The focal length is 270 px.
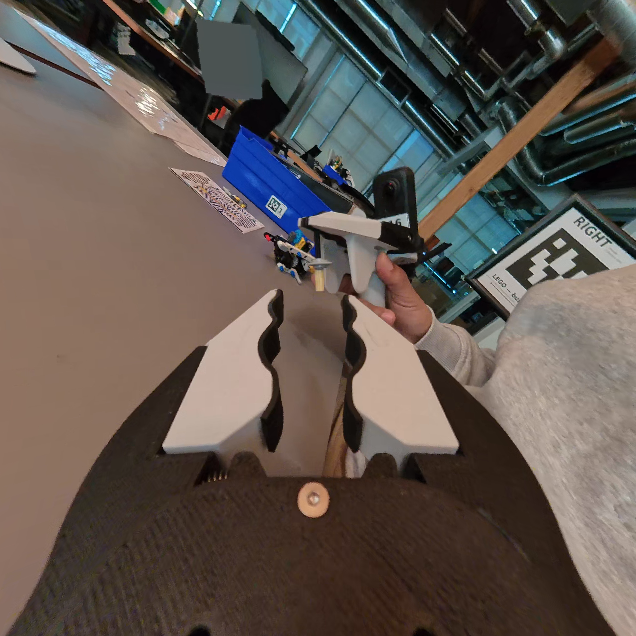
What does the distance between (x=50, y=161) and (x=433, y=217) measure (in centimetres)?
298.2

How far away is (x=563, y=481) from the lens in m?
0.157

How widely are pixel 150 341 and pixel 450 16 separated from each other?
5.072 metres

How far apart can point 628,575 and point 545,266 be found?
30.69 inches

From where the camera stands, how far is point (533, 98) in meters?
3.092

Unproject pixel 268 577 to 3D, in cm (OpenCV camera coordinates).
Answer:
(-0.8, 4.0, 4.1)

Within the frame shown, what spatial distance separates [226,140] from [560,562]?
2.773 m

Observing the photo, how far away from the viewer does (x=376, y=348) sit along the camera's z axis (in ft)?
0.305

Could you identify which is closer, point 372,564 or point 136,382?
point 372,564

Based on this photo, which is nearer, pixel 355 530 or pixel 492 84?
pixel 355 530

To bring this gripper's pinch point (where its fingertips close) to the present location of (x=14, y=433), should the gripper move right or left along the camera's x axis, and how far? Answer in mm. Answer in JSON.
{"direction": "left", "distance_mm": 125}

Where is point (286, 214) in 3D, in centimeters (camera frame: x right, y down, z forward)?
(-6.8, -22.6, 58.3)

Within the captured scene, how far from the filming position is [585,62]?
2.092m

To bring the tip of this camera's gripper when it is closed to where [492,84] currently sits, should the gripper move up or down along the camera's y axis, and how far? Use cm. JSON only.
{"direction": "up", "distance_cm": 300.7}

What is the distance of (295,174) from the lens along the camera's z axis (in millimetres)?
587

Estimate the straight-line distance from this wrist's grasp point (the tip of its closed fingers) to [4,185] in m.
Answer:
0.241

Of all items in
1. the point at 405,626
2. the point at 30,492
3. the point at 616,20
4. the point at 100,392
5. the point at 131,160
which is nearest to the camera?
the point at 405,626

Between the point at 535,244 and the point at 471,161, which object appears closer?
the point at 535,244

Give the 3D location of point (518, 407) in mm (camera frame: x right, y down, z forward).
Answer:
(153, 68, 203)

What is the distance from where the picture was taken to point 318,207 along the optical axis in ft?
1.838

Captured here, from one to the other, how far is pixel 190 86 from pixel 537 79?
3.665 meters

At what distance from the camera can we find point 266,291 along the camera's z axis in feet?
1.133

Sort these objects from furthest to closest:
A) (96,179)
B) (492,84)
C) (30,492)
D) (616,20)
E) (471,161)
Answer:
(471,161) → (492,84) → (616,20) → (96,179) → (30,492)

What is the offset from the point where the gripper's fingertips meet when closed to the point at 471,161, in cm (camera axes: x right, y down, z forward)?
(283.8, -289.1, 479.1)

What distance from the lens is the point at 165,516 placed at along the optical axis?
0.048 m

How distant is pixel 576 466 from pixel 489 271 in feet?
2.367

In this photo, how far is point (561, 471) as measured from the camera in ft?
0.528
